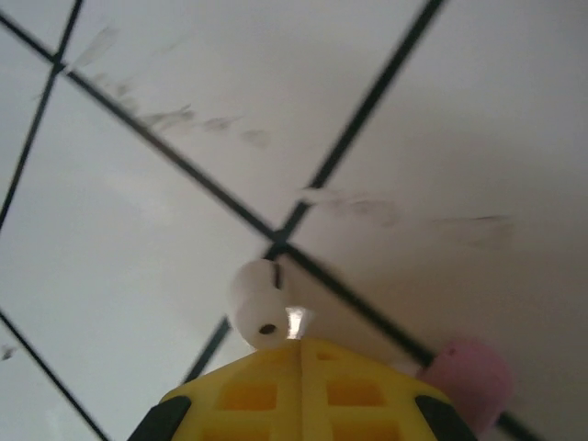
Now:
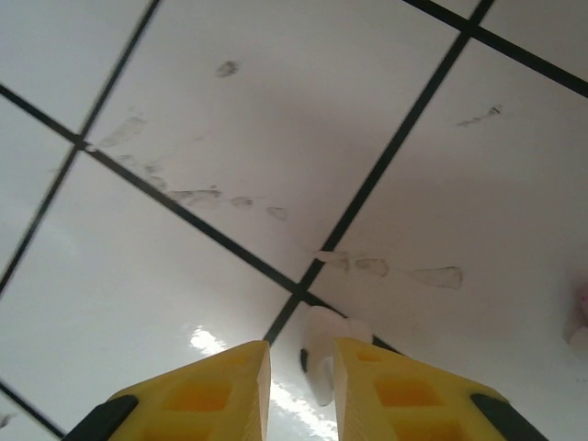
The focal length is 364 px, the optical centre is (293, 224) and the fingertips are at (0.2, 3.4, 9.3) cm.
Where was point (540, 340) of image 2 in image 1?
out of view
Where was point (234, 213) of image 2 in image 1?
[209, 141]
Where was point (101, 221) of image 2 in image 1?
[80, 153]
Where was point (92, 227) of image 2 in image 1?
[72, 160]
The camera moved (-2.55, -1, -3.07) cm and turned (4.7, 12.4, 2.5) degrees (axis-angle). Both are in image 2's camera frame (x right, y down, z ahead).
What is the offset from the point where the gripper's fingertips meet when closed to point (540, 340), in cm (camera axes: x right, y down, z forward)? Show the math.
In image 1: out of view, so can't triangulate
Estimated depth ≈ 11.1 cm
Right of the camera = (x - centre x) · depth / focal length = (540 - 293) · 11.1 / 364 = 7.5 cm
Down from the camera = (y - centre y) · depth / focal length = (340 - 224) · 11.1 / 364 = 3.5 cm
From the fingertips = (right, down, depth) - fingertips = (7.5, 3.5, 11.1) - (0.2, 3.4, 9.3) = (7.3, 0.1, 1.8) cm
Would the fingertips close on that exact spot? no
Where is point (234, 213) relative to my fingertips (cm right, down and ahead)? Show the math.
In image 1: (209, 141)
Lens distortion: small
Without the rotation = (209, 141) rotated by (-4.7, -12.4, -2.5) degrees = (119, 172)
Shift in x = 119 - 234 = -115 px
Pixels from centre = 119 - 293 = -174 px
Depth = (focal length · move right - pixels from centre · move ahead) / shift = (364 · (-2.55) - (-174) · (-3.07)) / (-115) = (-928.2 - 534.18) / (-115) = -1462.38 / (-115) = 12.7 cm
Right of the camera = (x - centre x) · depth / focal length = (234 - 293) · 12.7 / 364 = -2.1 cm
Down from the camera = (y - centre y) · depth / focal length = (213 - 224) · 12.7 / 364 = -0.4 cm
From the fingertips = (right, down, depth) - fingertips = (-2.1, -0.4, 12.7) - (0.2, 3.4, 9.3) = (-2.3, -3.8, 3.4) cm
Would the fingertips close on that exact spot? no
